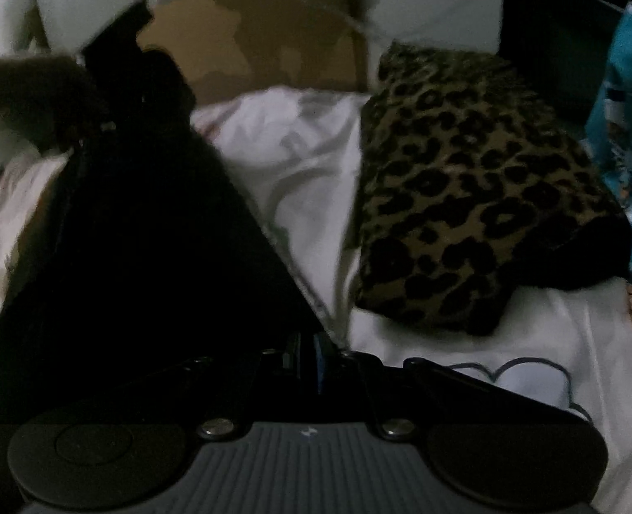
What's the range from the camera to the bare white sheet at <298, 171>? Reply in plain English.
=> The estimated depth of the bare white sheet at <298, 171> from the camera is 27.1 cm.
Say the depth of the point at <523, 111>. Reply in plain English.
=> The point at <523, 111> appears at a camera distance of 18.4 cm.
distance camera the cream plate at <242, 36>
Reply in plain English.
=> I can't tell, because I don't see any cream plate.
